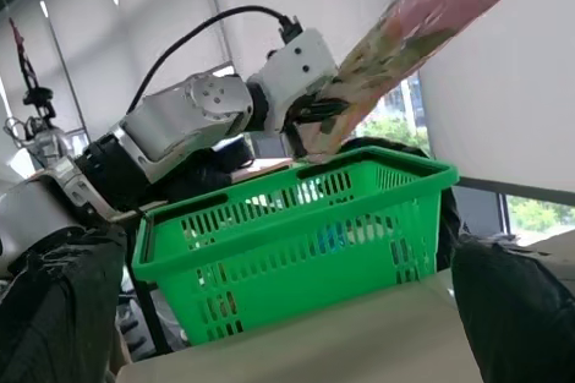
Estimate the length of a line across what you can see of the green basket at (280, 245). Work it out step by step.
Actual span: about 35.3 cm
Edge pixels: (158, 282), (439, 198)
Span in the image = sqrt((439 - 158)^2 + (282 - 198)^2) = 293 px
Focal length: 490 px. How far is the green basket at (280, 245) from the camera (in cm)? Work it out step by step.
Distance from the camera = focal length * actual span / span in the image = 490 * 35.3 / 293 = 59.0 cm
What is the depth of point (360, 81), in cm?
39.0
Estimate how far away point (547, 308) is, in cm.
6.9
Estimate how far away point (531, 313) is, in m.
0.072
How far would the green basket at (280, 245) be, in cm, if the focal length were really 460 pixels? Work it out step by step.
Distance from the camera = focal length * actual span / span in the image = 460 * 35.3 / 293 = 55.4 cm
